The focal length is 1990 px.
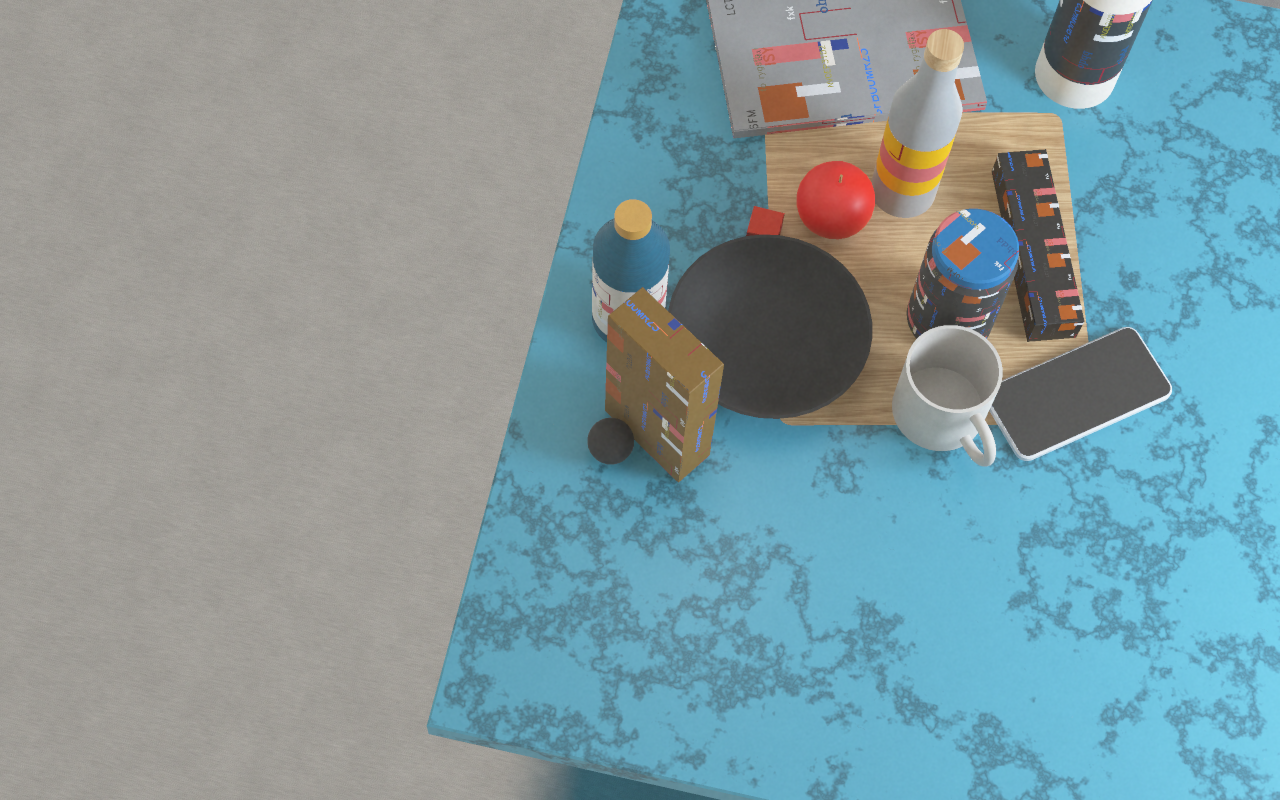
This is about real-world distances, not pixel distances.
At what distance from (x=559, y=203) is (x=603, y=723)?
44.65 inches

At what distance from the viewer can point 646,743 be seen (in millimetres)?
1598

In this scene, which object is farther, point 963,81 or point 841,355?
point 963,81

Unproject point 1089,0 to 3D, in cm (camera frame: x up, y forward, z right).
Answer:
(34.6, 171.9, 38.9)

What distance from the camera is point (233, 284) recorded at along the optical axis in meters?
2.546

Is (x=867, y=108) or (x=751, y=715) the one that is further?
(x=867, y=108)

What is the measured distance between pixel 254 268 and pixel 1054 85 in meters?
1.141

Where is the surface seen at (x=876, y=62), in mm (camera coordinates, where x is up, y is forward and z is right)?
(316, 1857, 221)

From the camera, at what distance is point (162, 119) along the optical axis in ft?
8.675

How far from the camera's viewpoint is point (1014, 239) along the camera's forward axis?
163.9 centimetres

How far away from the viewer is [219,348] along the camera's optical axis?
250.9 centimetres

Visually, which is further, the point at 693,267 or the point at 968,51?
the point at 968,51

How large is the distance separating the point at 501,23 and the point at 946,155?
44.81 inches

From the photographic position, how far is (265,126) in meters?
2.644

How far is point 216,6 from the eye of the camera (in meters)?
2.720

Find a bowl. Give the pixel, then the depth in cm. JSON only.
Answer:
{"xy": [776, 323], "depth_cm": 175.1}

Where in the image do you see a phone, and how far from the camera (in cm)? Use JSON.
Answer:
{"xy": [1078, 393], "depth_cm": 172.7}

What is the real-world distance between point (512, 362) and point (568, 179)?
27.7 centimetres

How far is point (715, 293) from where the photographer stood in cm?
175.0
